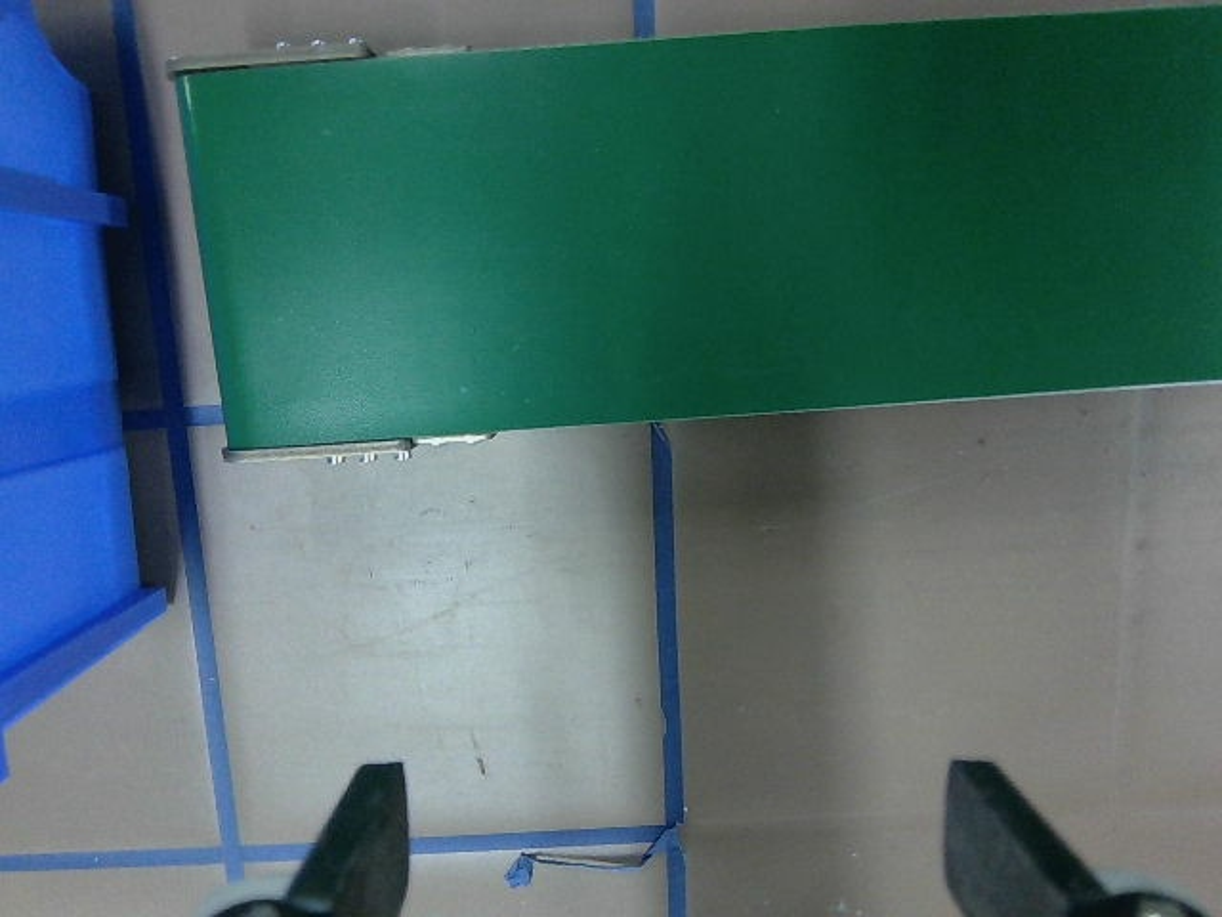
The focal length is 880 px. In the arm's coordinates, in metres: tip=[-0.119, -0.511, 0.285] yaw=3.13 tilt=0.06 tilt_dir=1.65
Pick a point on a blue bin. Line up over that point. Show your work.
Blue bin: pixel (73, 600)
Going straight down, the gripper lands at: (638, 485)
Error right in the picture ≈ -0.247 m
Error up in the picture ≈ -0.035 m
Picture right, in the arm's axes = (cos(yaw), sin(yaw)) = (cos(3.13), sin(3.13)) = (-1.000, 0.012)
Picture up, in the arm's axes = (-sin(yaw), cos(yaw)) = (-0.012, -1.000)
Move = error right * picture right + error up * picture up = -0.247 * (-1.000, 0.012) + (-0.035) * (-0.012, -1.000) = (0.247, 0.032) m
New position = tip + move = (-0.119, -0.511) + (0.247, 0.032) = (0.128, -0.479) m
Length of the move = sqrt(0.247^2 + 0.032^2) = 0.249 m
Already lined up (within 0.02 m)? 0.249 >= 0.02, so no
